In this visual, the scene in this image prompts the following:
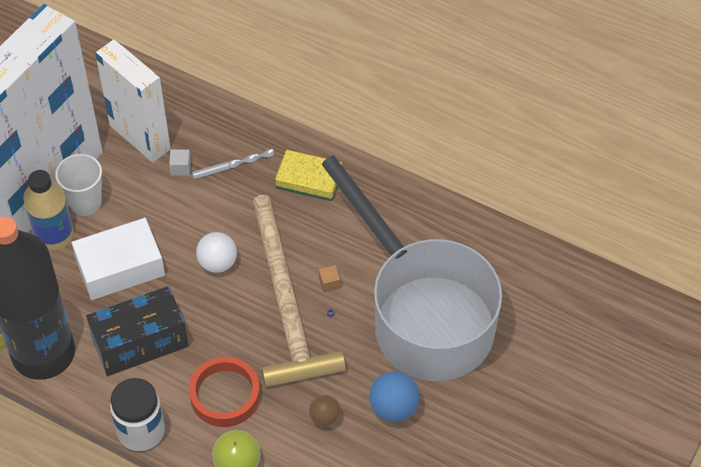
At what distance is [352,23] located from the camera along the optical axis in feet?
11.38

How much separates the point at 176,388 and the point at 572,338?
1.787 ft

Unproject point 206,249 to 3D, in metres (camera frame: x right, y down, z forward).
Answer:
(-0.199, 0.023, 2.312)

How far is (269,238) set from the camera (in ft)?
7.72

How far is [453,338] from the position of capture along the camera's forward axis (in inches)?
90.19

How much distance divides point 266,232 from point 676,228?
111.7 centimetres

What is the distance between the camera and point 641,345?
7.515 ft

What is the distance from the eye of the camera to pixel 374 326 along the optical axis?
2306 mm

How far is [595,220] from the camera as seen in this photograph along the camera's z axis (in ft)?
10.52

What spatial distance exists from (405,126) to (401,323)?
107.6 cm

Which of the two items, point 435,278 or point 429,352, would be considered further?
point 435,278

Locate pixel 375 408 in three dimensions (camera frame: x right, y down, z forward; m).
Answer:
(0.033, 0.229, 2.193)

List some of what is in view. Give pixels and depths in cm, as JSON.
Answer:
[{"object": "cube", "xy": [179, 162], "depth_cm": 242.2}, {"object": "hammer", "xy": [288, 310], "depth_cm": 229.0}]

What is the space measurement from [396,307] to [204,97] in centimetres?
46.6

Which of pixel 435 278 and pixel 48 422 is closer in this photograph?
pixel 435 278

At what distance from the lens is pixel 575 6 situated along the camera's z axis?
137.61 inches

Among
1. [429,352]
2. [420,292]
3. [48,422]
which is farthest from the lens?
[48,422]

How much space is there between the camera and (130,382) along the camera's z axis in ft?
7.05
